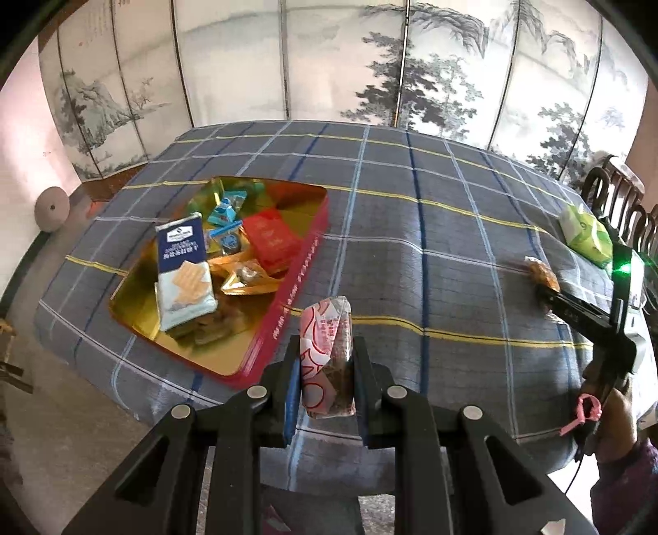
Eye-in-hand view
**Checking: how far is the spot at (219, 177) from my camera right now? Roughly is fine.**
Around 12 in.

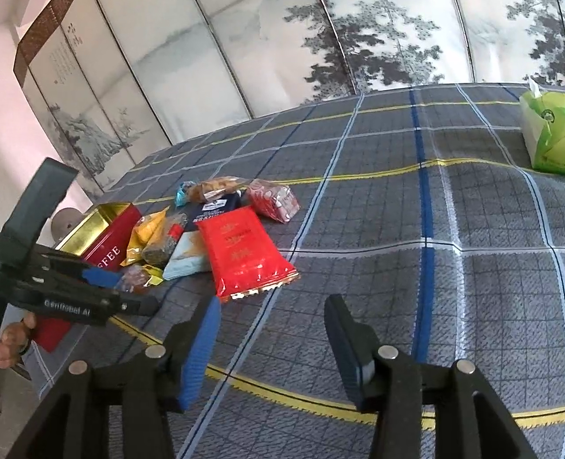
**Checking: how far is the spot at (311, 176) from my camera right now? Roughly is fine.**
Around 12 in.

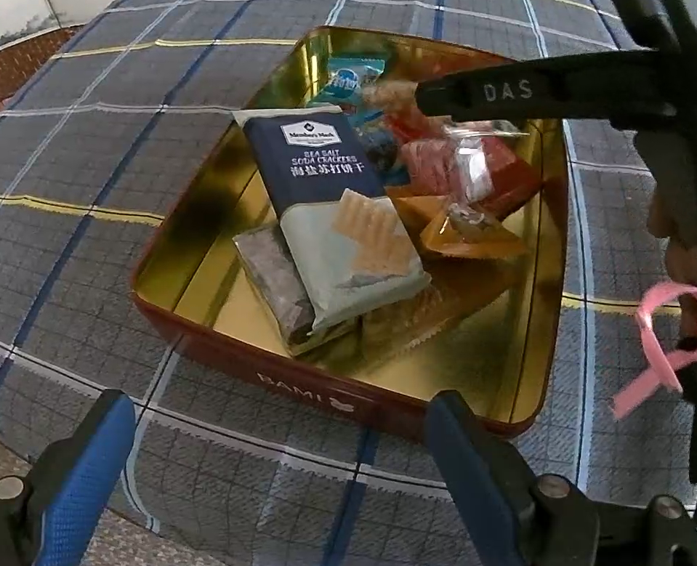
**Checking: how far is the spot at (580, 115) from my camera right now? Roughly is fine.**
Around 5 in.

